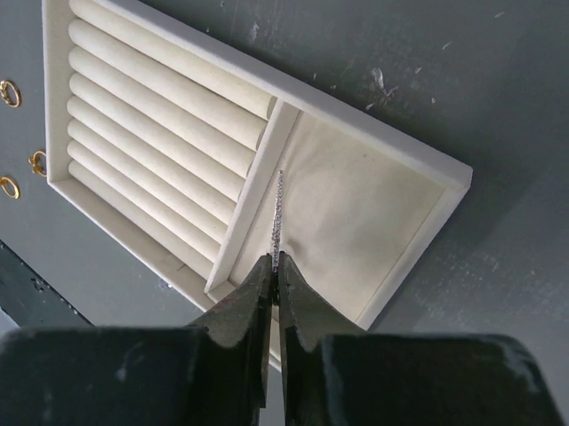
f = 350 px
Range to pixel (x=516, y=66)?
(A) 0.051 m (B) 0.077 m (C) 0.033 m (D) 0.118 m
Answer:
(D)
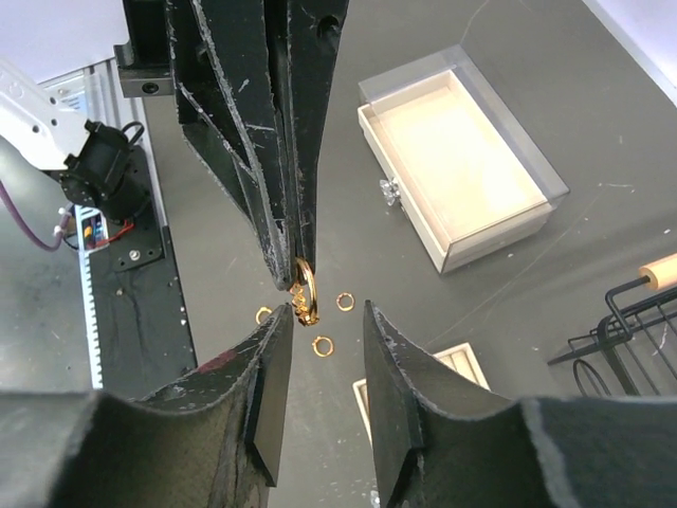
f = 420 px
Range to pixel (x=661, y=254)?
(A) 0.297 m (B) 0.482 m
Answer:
(B)
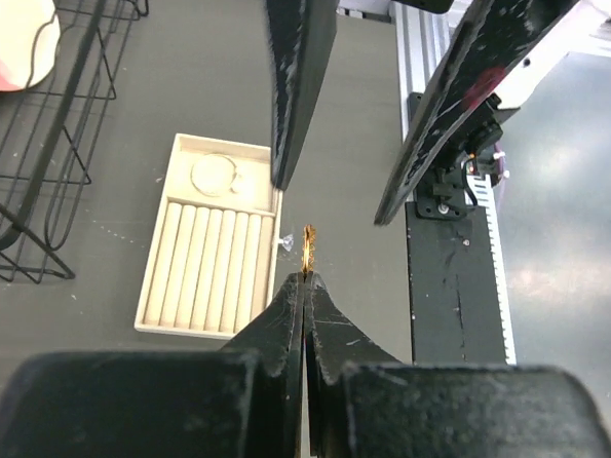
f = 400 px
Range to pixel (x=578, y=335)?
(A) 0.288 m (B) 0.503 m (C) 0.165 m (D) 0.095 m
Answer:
(B)
